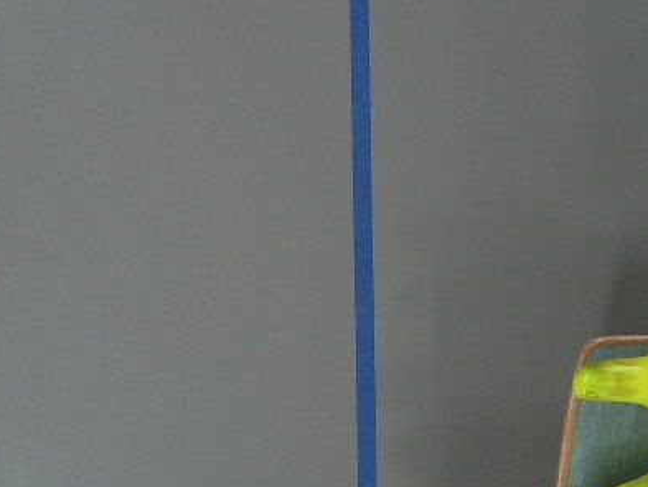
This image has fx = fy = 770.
- Report the depth value at point (566, 124). Give it in m. Reply in plain English.
- The camera's distance to point (566, 124) comes out to 0.404 m.
- depth of point (234, 472)
Give it in m. Reply in plain English.
- The estimated depth of point (234, 472) from the camera is 0.406 m.
- Not the pixel distance, the real one: how far is point (234, 472) from point (108, 2)? Give it in m. Reply in plain English.
- distance from point (234, 472) to point (108, 2) is roughly 0.255 m
- At what distance from the camera does point (282, 33) appear? Give it in m. Reply in plain English.
- The image puts point (282, 33) at a depth of 0.398 m.
- What's the distance to point (108, 2) from the camera position? Give it in m. Reply in plain English.
- The distance between the lens and point (108, 2) is 0.395 m.
- In the actual world, point (282, 33) is how far from point (393, 441)? Give it in m. Reply in plain English.
- The straight-line distance between point (282, 33) and point (393, 441) is 0.222 m.
- I'm checking: point (592, 91) further than 0.5 m from the camera?
- no
- How far is it from point (566, 124) over to point (592, 91)? Give it in m. Reply in plain English.
- The real-world distance between point (566, 124) and point (592, 91) is approximately 0.023 m.
